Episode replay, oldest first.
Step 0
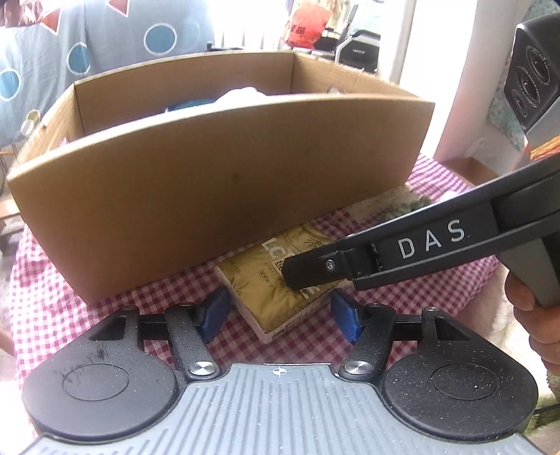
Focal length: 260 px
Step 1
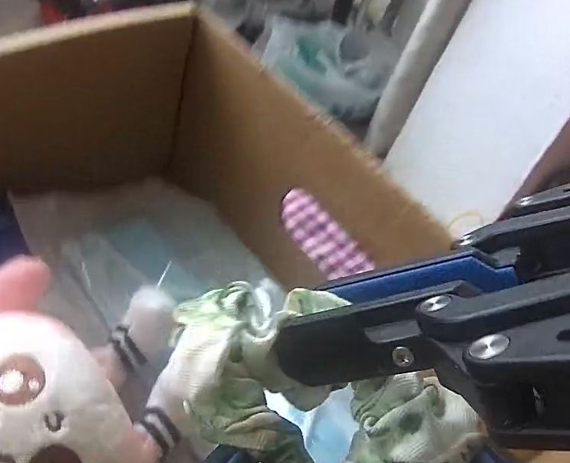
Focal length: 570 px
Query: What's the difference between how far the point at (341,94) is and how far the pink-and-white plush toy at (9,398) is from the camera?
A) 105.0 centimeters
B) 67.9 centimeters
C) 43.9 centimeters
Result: A) 105.0 centimeters
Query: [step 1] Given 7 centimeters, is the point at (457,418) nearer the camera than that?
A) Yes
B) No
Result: B) No
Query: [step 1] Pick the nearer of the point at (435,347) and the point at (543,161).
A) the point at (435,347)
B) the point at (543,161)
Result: A) the point at (435,347)
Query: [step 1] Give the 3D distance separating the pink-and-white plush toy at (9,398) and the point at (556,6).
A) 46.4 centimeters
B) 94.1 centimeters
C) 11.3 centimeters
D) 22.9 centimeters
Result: B) 94.1 centimeters
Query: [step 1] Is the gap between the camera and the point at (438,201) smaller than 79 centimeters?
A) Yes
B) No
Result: B) No
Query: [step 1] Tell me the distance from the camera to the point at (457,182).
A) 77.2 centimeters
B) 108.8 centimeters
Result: B) 108.8 centimeters
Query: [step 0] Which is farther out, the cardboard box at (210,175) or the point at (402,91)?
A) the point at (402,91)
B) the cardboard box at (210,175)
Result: A) the point at (402,91)
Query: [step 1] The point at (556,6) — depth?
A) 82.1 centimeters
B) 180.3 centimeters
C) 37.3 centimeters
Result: A) 82.1 centimeters
